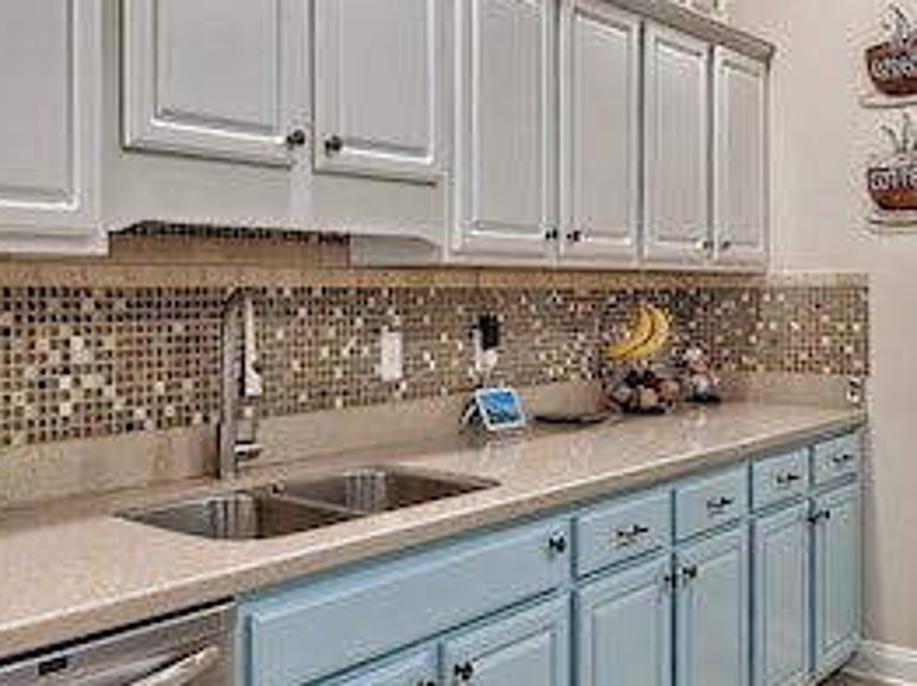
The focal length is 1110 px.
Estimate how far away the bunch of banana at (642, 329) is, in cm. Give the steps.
Endpoints: (654, 304), (608, 361)
True span: about 24.7 cm
Span in the image = sqrt((654 - 608)^2 + (361 - 304)^2) = 73 px
Depth = focal length * true span / span in the image = 1110 * 24.7 / 73 = 375.6 cm
